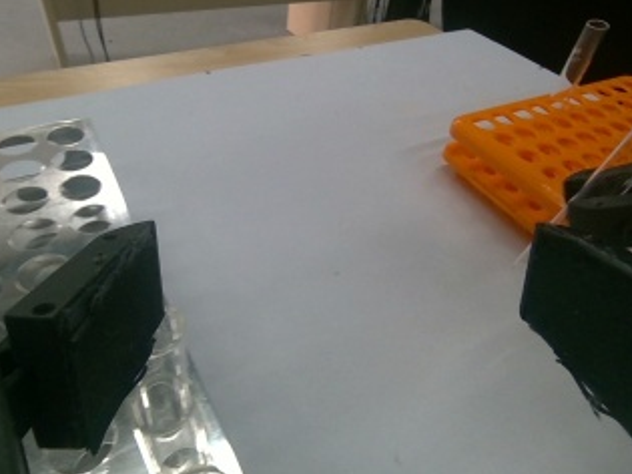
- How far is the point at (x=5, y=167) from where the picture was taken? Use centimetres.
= 20.2
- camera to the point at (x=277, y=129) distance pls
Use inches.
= 15.2
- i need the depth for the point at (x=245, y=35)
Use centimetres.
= 210.5
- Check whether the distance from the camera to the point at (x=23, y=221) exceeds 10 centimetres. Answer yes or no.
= yes
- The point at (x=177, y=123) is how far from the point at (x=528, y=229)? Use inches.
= 11.7
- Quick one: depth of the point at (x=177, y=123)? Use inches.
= 14.8
